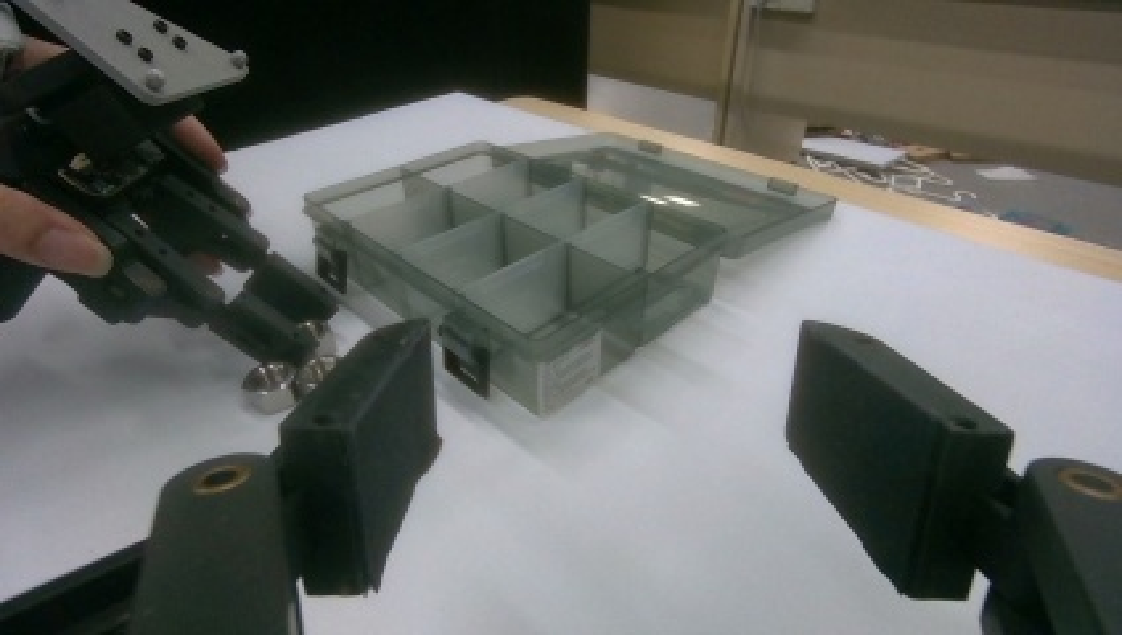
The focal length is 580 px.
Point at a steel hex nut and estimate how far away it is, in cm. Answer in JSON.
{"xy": [265, 384], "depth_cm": 24.1}
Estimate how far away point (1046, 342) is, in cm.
27.1
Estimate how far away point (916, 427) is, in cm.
7.1
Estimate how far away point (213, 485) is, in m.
0.062
